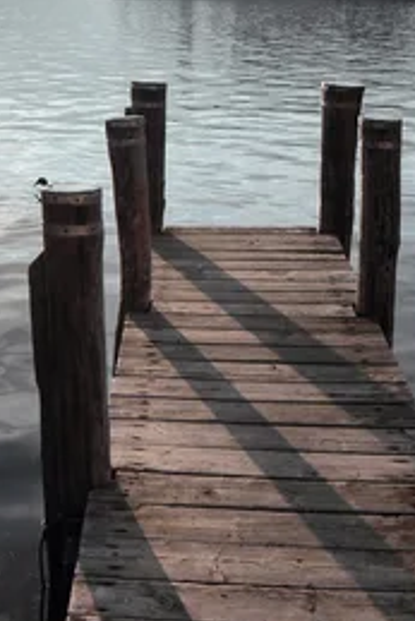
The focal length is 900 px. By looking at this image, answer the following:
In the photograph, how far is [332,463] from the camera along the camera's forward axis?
19.6 ft

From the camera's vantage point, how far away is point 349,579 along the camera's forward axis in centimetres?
492

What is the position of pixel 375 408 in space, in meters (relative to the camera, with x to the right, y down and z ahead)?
(1.20, 0.68, 6.67)

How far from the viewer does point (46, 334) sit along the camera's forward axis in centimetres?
546

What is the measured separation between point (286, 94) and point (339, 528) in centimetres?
3379

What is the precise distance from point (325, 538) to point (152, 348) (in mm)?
2791

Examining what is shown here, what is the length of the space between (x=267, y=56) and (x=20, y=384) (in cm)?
5037

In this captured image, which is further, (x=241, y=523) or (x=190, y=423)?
(x=190, y=423)

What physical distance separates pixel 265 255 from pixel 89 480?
4.99 m

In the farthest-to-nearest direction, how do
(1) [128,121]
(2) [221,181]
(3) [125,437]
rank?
(2) [221,181], (1) [128,121], (3) [125,437]

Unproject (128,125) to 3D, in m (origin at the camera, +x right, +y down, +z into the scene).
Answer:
(-0.70, -1.62, 7.76)

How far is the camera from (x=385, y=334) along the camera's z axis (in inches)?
326

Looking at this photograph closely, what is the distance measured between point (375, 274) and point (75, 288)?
3.66 meters

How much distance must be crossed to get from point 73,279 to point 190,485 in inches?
58.8

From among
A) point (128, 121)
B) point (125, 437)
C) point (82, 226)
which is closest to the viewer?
point (82, 226)

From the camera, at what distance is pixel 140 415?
654 centimetres

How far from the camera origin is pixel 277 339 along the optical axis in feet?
25.6

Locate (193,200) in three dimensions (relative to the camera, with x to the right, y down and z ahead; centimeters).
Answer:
(-32, -242, 1958)

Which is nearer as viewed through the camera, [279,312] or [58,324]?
[58,324]

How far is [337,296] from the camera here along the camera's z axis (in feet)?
29.0

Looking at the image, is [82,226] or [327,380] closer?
[82,226]

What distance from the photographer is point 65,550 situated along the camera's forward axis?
6102 mm

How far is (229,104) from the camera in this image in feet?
114
